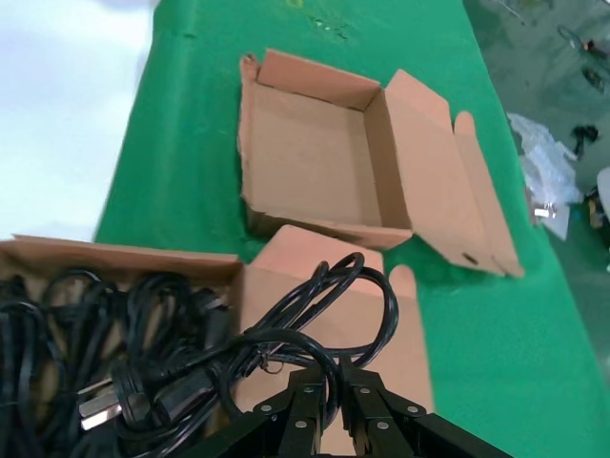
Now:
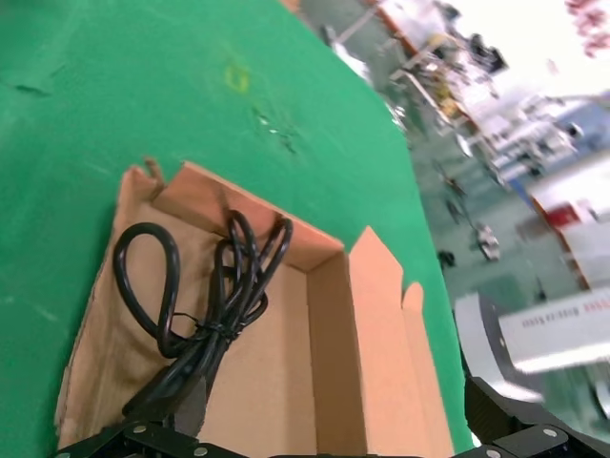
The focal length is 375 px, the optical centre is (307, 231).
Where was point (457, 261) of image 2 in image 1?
[600, 134]
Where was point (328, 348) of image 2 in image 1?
[379, 147]
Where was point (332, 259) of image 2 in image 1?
[375, 96]
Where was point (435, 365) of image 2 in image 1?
[488, 170]
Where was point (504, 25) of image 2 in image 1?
out of view
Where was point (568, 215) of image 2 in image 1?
out of view
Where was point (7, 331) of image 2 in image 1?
[211, 139]
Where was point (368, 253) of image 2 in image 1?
[405, 88]
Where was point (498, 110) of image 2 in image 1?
out of view
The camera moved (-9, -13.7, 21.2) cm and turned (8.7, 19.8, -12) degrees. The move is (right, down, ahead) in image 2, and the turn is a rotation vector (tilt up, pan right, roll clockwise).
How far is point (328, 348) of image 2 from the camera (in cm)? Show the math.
Same point in image 1: (379, 147)
Lens distortion: small
Corrected for the turn = (379, 147) rotated by (-8.7, -19.8, 12) degrees = (258, 209)
Shift in y = 209 − 348 = -139 px
Pixels from centre = 209 − 231 = -22 px
Depth = (focal length × move down − pixels from centre × move ahead) ÷ shift = (375 × (-13.7) − (-22) × 21.2) ÷ (-139) = (-5137.5 − (-466.4)) ÷ (-139) = -4671.1 ÷ (-139) = 33.6 cm
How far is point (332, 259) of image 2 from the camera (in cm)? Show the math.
Same point in image 1: (375, 96)
Lens distortion: small
Corrected for the turn = (375, 96) rotated by (-8.7, -19.8, 12) degrees = (264, 162)
Shift in y = 162 − 259 = -97 px
Pixels from centre = 162 − 231 = -69 px
Depth = (focal length × move down − pixels from centre × move ahead) ÷ shift = (375 × (-13.7) − (-69) × 21.2) ÷ (-97) = (-5137.5 − (-1462.8)) ÷ (-97) = -3674.7 ÷ (-97) = 37.9 cm
